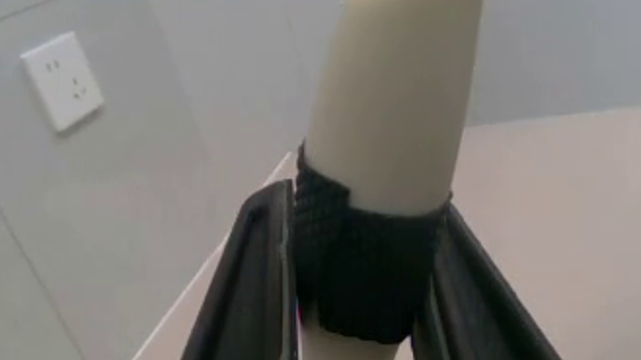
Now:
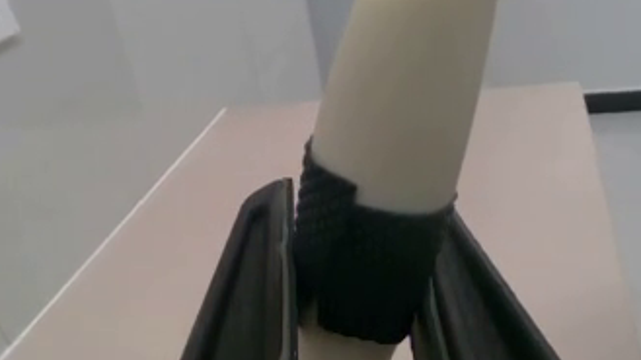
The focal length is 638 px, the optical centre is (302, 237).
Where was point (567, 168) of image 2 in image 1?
[635, 196]
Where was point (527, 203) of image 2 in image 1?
[595, 234]
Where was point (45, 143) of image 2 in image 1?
[129, 201]
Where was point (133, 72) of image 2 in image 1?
[204, 128]
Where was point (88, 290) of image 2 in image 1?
[172, 337]
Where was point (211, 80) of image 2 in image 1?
[275, 127]
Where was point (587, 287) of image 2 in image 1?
out of view
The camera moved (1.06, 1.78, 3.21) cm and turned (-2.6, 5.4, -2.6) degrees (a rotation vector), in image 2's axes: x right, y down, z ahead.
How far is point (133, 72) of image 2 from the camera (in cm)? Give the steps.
In image 1: (204, 128)
Lens distortion: small
With the camera's turn undone = (204, 128) rotated by (2.6, -5.4, 2.6) degrees = (146, 90)
Parallax in y = 90 − 72 = 18 px
Pixels from centre = 90 − 237 = -147 px
Depth = (focal length × move down − pixels from centre × move ahead) / parallax = (638 × 1.78 − (-147) × 3.21) / 18 = (1135.64 − (-471.87)) / 18 = 1607.51 / 18 = 89.3 cm
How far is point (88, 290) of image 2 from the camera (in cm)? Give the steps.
In image 1: (172, 337)
Lens distortion: small
With the camera's turn undone = (172, 337) rotated by (2.6, -5.4, 2.6) degrees = (105, 302)
Parallax in x = 105 − 88 = 17 px
Pixels from centre = 105 − 302 = -197 px
Depth = (focal length × move right − pixels from centre × move ahead) / parallax = (638 × 1.06 − (-197) × 3.21) / 17 = (676.28 − (-632.37)) / 17 = 1308.65 / 17 = 77.0 cm
